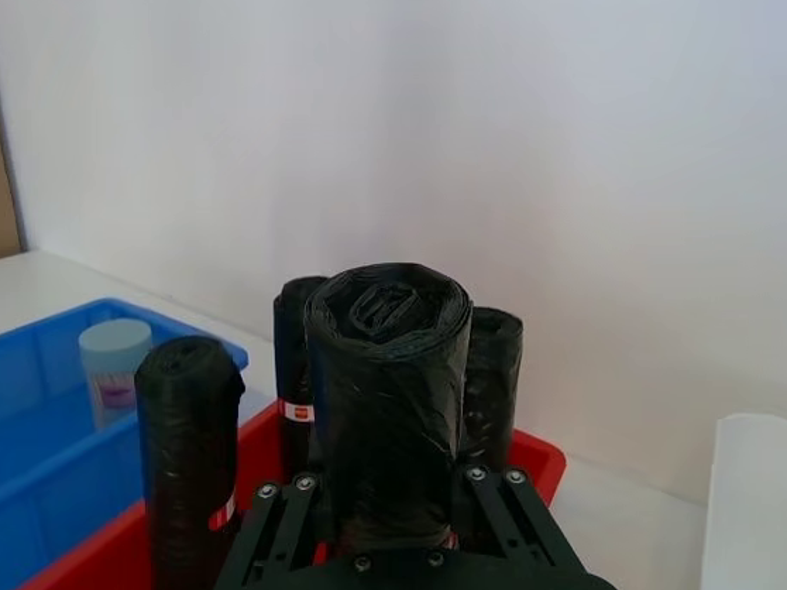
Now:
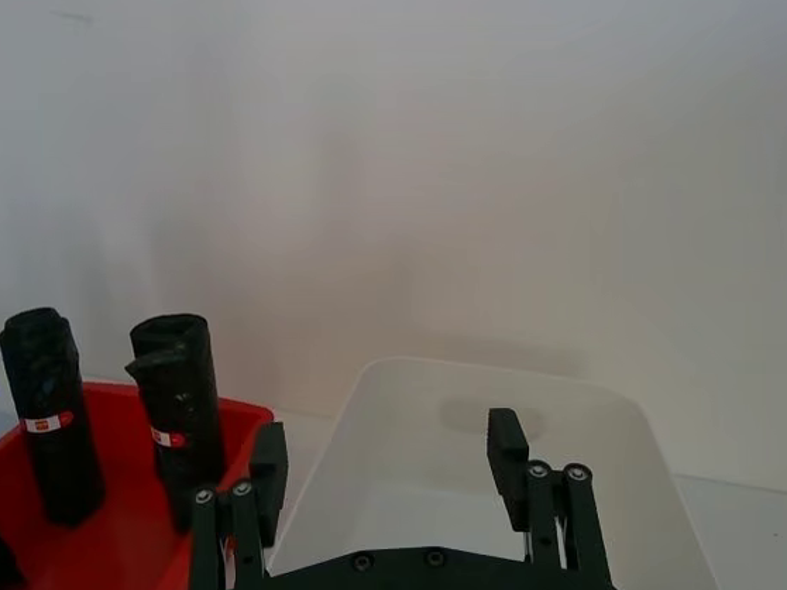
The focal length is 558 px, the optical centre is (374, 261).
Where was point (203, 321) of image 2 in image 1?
[518, 323]
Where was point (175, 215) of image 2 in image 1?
[453, 193]
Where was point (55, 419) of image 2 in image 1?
[312, 409]
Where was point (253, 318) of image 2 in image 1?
[526, 327]
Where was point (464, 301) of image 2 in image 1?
out of view
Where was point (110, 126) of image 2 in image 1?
[396, 86]
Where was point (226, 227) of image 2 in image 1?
[513, 213]
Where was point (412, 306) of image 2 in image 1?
[767, 346]
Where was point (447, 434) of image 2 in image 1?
out of view
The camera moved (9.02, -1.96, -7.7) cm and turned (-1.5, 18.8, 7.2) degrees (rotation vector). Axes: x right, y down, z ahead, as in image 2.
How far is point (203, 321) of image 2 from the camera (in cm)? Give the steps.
In image 1: (518, 323)
Lens distortion: small
With the camera's turn undone = (518, 323) rotated by (1.5, -18.8, -7.2) degrees = (338, 300)
Parallax in x = 338 - 203 = 135 px
Pixels from centre = 338 - 374 = -36 px
Depth = (focal length * move right - pixels from centre * move ahead) / parallax = (558 * 9.02 - (-36) * (-7.7)) / 135 = (5033.16 - 277.2) / 135 = 4755.96 / 135 = 35.2 cm
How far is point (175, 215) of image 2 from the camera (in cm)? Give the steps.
In image 1: (453, 193)
Lens distortion: small
With the camera's turn undone = (453, 193) rotated by (1.5, -18.8, -7.2) degrees = (258, 179)
Parallax in x = 258 - 175 = 83 px
Pixels from centre = 258 - 374 = -116 px
Depth = (focal length * move right - pixels from centre * move ahead) / parallax = (558 * 9.02 - (-116) * (-7.7)) / 83 = (5033.16 - 893.2) / 83 = 4139.96 / 83 = 49.9 cm
